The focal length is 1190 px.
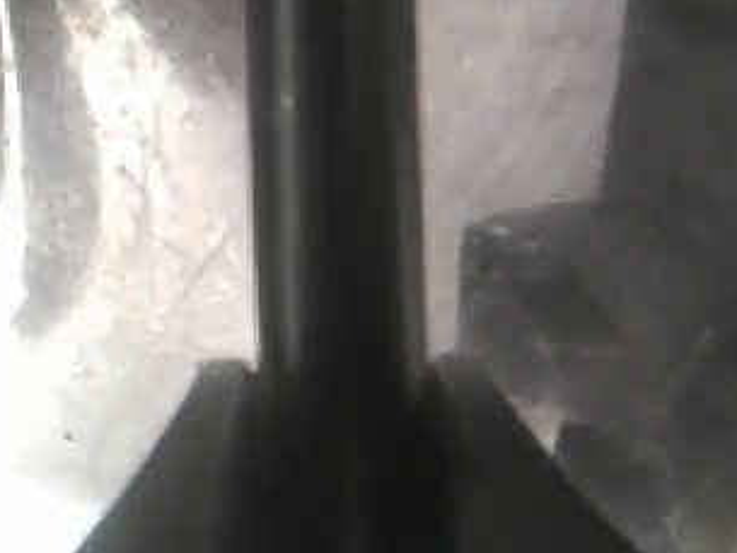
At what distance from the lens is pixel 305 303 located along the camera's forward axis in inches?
4.16

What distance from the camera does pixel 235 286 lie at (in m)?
0.150

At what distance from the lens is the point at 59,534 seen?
173 mm

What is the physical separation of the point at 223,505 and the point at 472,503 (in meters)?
0.018

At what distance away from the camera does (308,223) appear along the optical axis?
105 mm

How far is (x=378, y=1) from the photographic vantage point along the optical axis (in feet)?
0.339

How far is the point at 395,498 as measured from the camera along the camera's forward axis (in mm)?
92

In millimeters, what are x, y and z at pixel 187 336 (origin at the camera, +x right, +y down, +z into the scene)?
(-24, 8, 155)

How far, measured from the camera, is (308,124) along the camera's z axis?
4.07 inches

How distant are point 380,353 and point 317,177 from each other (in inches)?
0.66

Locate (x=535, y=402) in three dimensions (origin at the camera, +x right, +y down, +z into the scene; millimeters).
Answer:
(21, 16, 151)

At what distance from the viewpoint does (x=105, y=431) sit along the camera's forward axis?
165 mm

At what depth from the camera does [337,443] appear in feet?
0.333

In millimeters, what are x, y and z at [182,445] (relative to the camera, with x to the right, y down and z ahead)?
(-15, 14, 99)

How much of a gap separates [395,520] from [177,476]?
0.058ft
